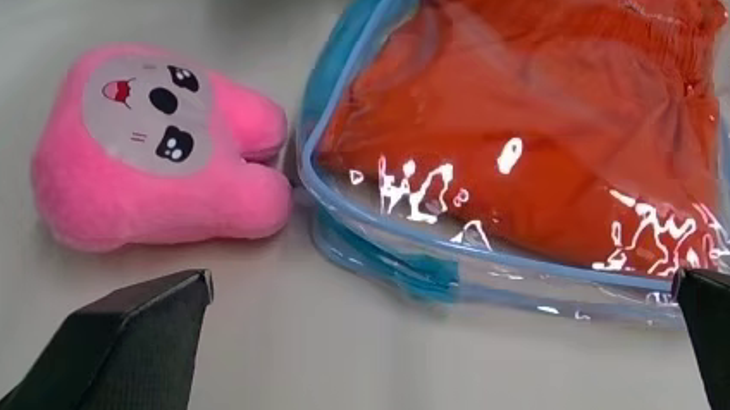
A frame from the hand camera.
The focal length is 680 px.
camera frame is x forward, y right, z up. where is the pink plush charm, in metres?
[0.226, -0.079, 0.031]

